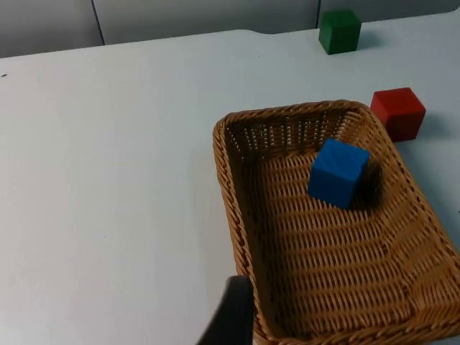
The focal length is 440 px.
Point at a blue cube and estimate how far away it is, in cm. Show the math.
Pixel: (341, 162)
Edge pixels: (325, 200), (347, 144)
Apparent span = √((347 − 325)² + (200 − 144)²) = 60 px
Actual span ≈ 6.8 cm
Distance from the camera = focal length × actual span ÷ apparent span = 440 × 6.8 ÷ 60 = 49.9 cm
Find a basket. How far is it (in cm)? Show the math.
Pixel: (366, 274)
Edge pixels: (233, 247), (430, 206)
Apparent span = √((430 − 233)² + (247 − 206)²) = 201 px
Actual span ≈ 19.8 cm
Distance from the camera = focal length × actual span ÷ apparent span = 440 × 19.8 ÷ 201 = 43.3 cm
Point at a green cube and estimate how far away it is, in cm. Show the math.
Pixel: (341, 25)
Edge pixels: (319, 33), (359, 29)
Apparent span = √((359 − 319)² + (33 − 29)²) = 40 px
Actual span ≈ 6.5 cm
Distance from the camera = focal length × actual span ÷ apparent span = 440 × 6.5 ÷ 40 = 71.5 cm
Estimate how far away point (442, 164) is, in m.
0.559
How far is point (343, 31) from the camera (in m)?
0.702
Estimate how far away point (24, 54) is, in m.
0.817
